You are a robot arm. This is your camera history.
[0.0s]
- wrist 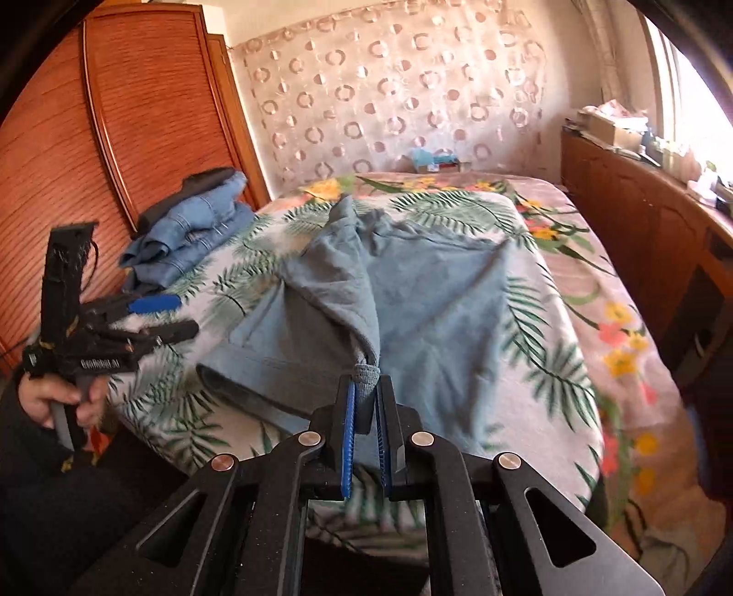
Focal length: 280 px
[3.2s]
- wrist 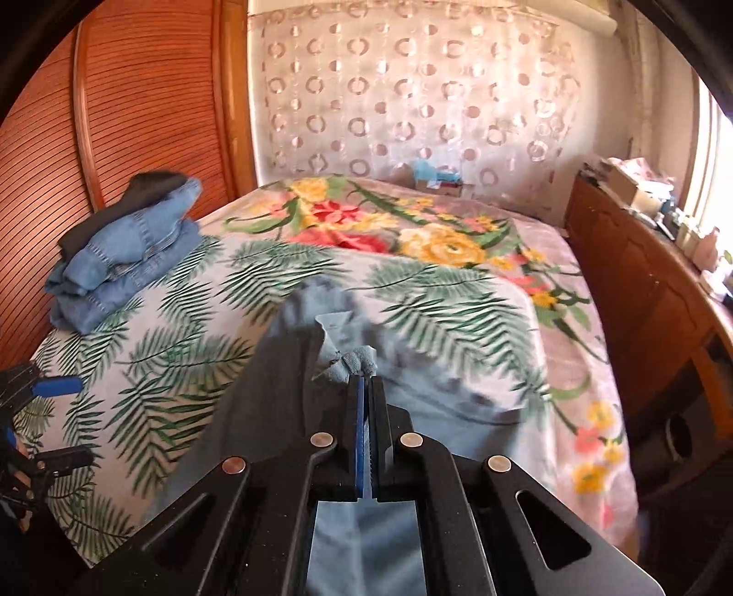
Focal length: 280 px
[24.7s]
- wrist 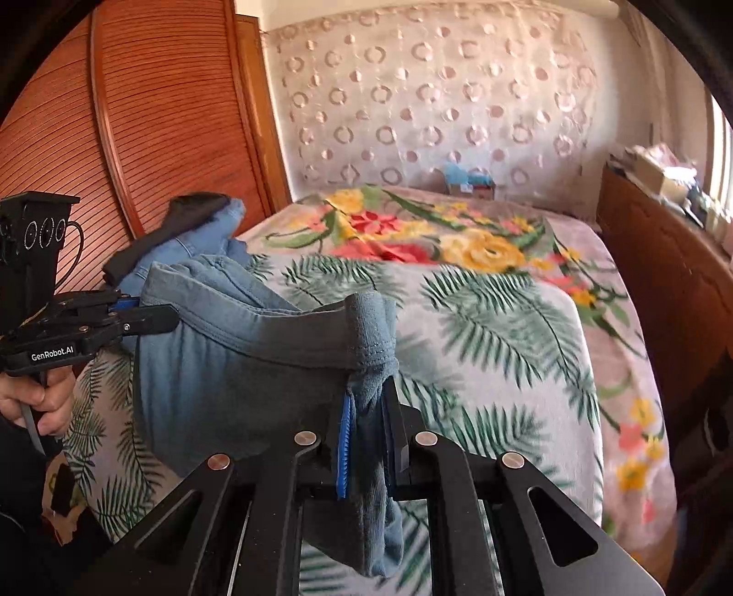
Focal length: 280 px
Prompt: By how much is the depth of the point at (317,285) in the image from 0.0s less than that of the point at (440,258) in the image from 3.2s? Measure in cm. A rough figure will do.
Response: 66 centimetres

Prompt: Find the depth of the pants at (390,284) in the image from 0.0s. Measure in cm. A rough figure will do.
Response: 26 centimetres

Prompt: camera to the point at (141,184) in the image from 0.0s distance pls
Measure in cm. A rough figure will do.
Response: 73 centimetres

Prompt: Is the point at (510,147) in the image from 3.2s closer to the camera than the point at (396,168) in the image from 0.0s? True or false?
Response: true

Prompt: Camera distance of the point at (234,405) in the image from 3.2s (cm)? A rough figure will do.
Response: 18 centimetres

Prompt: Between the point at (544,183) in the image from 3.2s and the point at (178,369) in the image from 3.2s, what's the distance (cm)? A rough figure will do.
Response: 210 centimetres

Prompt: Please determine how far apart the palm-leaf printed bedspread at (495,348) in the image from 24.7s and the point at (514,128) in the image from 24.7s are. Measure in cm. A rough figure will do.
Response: 184 centimetres

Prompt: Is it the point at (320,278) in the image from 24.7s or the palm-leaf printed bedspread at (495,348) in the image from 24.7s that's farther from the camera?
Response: the point at (320,278) in the image from 24.7s

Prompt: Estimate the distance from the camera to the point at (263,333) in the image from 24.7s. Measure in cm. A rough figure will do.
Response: 15 centimetres

